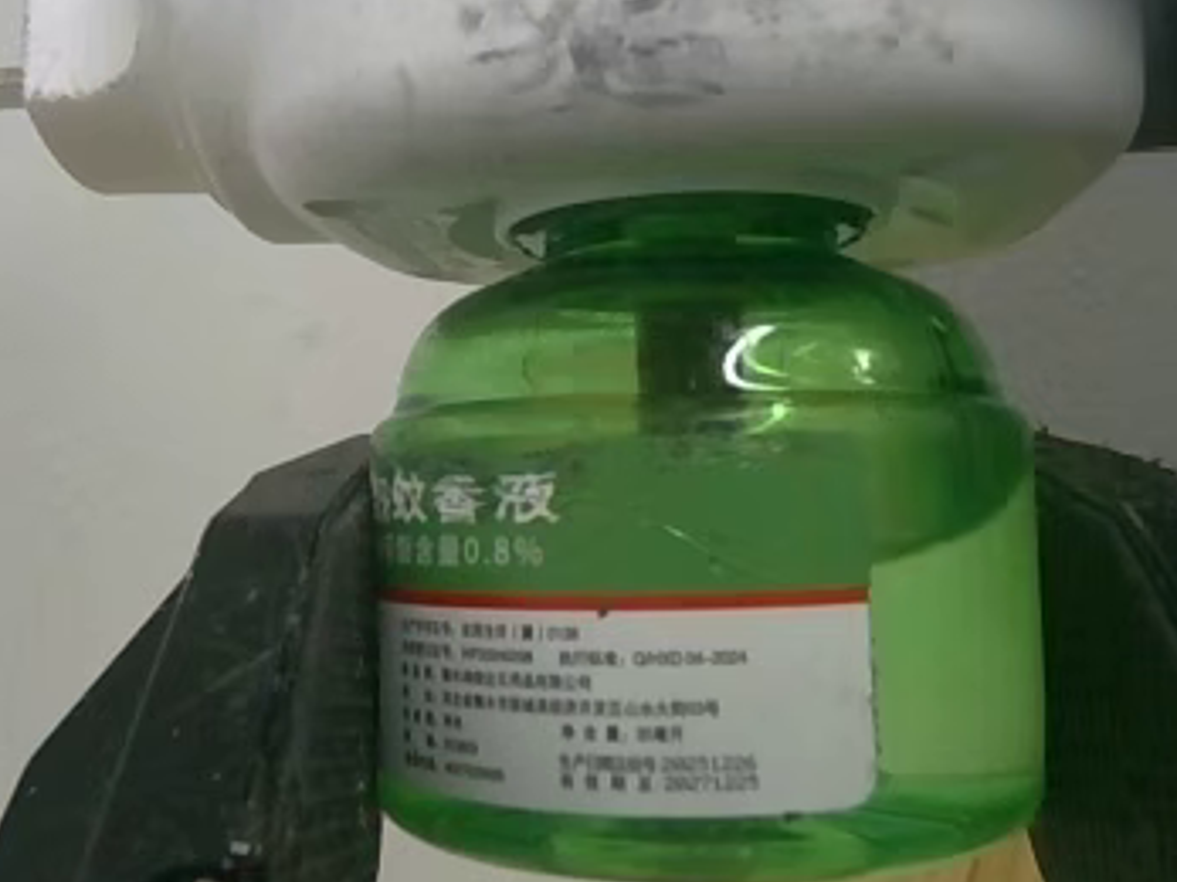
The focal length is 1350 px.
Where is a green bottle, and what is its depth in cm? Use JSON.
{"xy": [703, 574], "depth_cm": 7.0}
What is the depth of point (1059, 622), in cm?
8.0
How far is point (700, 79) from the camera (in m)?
0.062
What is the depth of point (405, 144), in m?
0.067
